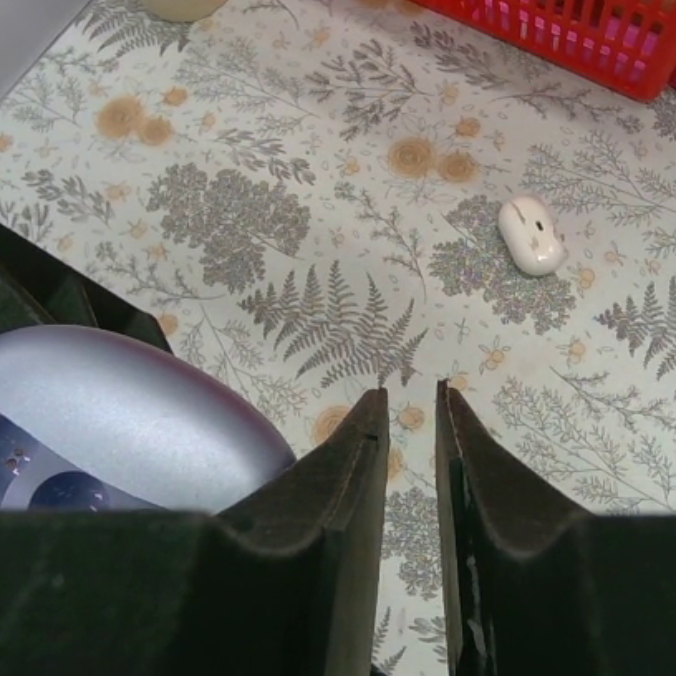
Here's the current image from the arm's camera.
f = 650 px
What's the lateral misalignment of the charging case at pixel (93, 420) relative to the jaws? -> Roughly 0.045m left.
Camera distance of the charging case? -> Depth: 0.093m.
